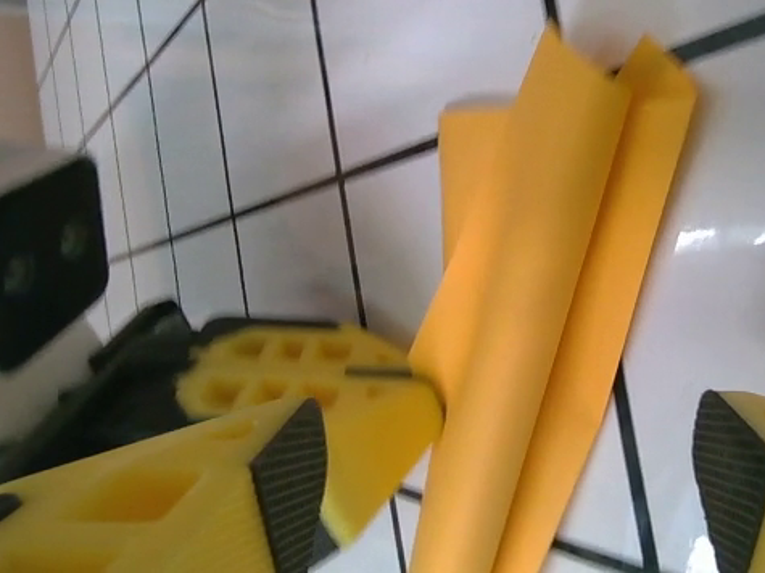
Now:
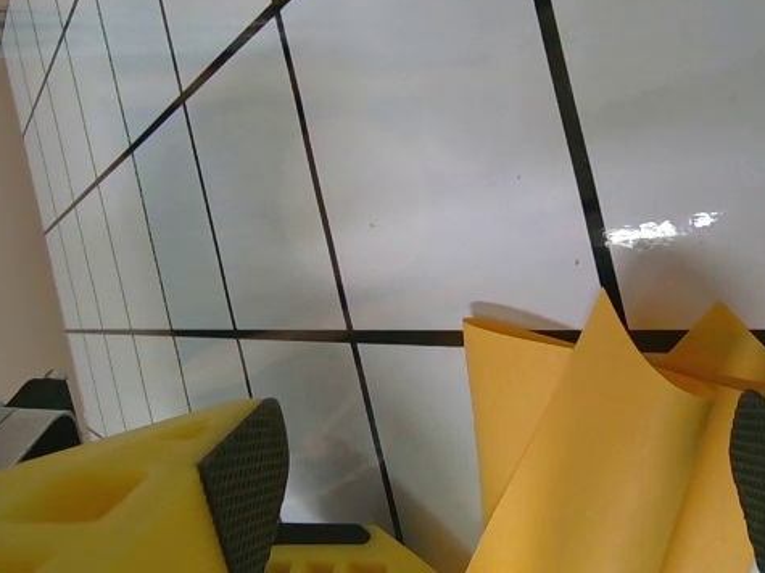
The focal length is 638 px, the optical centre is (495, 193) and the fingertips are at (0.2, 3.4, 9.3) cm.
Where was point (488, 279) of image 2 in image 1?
[462, 76]
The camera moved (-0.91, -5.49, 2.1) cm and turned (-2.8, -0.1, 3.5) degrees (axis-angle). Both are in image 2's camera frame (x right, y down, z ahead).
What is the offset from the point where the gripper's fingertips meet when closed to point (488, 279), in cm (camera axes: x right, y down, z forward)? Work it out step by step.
Same point in image 1: (462, 76)
Lens distortion: small
Without the rotation = (462, 76) rotated by (2.8, 0.1, -3.5) degrees = (455, 46)
Shift in y = 46 - 279 = -233 px
Pixels from centre = 46 - 193 = -147 px
Depth = (focal length * move down - pixels from centre * move ahead) / shift = (638 * (-5.49) - (-147) * 2.1) / (-233) = (-3502.62 - (-308.7)) / (-233) = -3193.92 / (-233) = 13.7 cm
Right of the camera = (x - centre x) * depth / focal length = (488 - 495) * 13.7 / 638 = -0.2 cm
Down from the camera = (y - centre y) * depth / focal length = (279 - 193) * 13.7 / 638 = 1.8 cm
From the fingertips = (right, down, depth) - fingertips = (-0.2, 1.8, 13.7) - (0.2, 3.4, 9.3) = (-0.4, -1.6, 4.4) cm
Between the fingers? no
